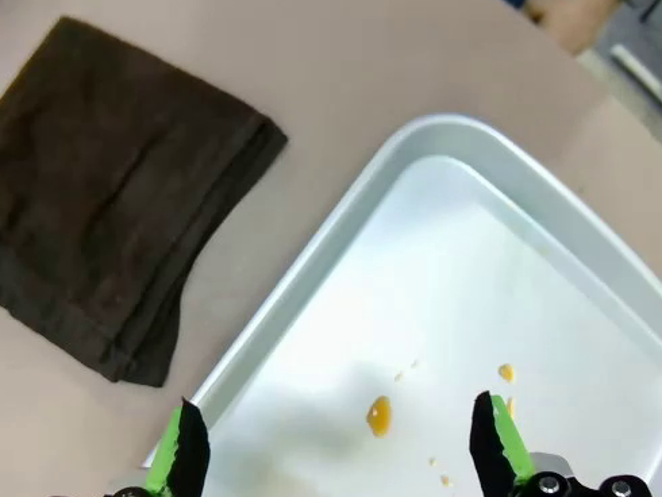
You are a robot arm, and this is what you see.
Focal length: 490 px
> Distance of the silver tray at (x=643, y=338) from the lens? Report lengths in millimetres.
273 mm
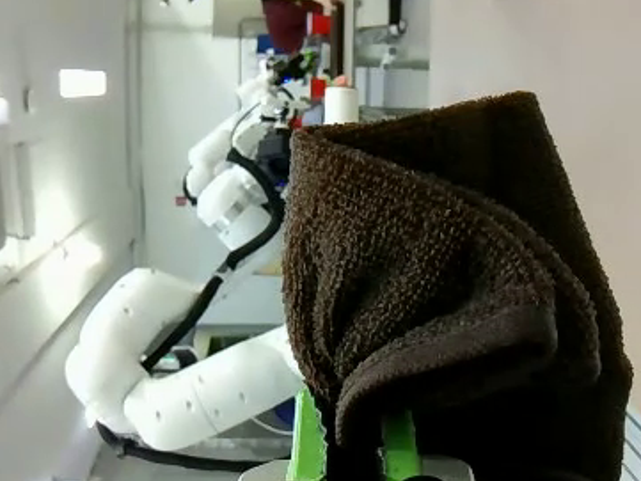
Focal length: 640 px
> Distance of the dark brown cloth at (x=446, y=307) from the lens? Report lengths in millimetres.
120 mm
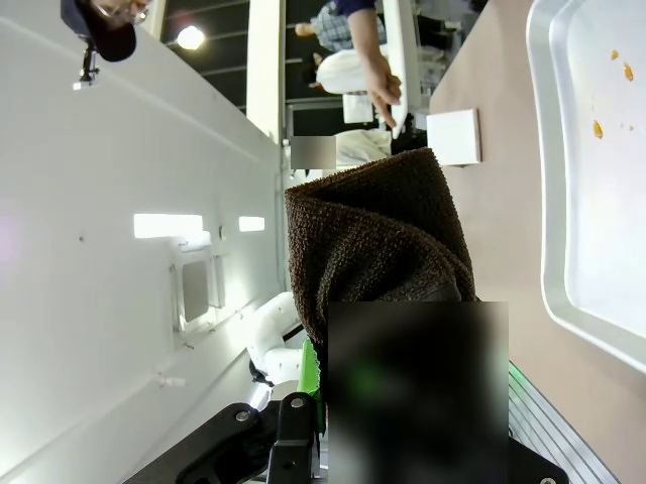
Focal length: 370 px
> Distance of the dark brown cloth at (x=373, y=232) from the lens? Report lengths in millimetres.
114 mm
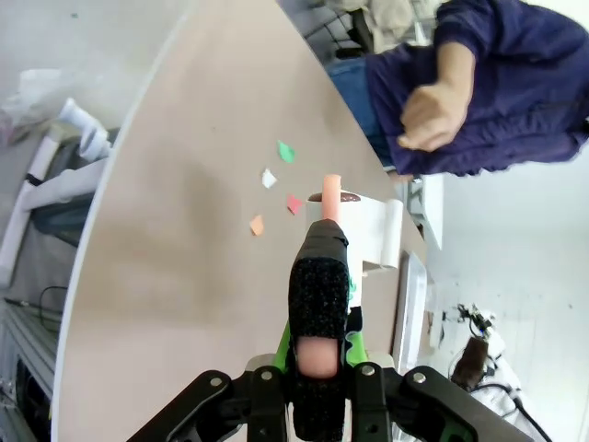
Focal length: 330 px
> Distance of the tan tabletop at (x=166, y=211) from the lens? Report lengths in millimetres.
265 mm
